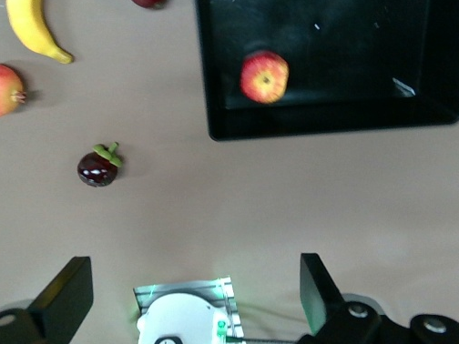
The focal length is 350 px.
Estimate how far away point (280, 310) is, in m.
0.719
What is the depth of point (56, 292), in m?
0.119
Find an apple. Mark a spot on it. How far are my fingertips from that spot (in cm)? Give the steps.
Where the fingertips would meet: at (198, 263), depth ≈ 16.4 cm
Apple: at (265, 70), depth ≈ 46.1 cm
Ahead = object depth - fingertip depth = 46.1 - 16.4 = 29.7 cm
Right of the fingertips ≈ 6.9 cm
Down from the fingertips ≈ -13.9 cm
Distance = √(ahead² + right² + down²) = √(29.7² + 6.9² + (-13.9)²) = 33.5 cm
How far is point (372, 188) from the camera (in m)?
0.598
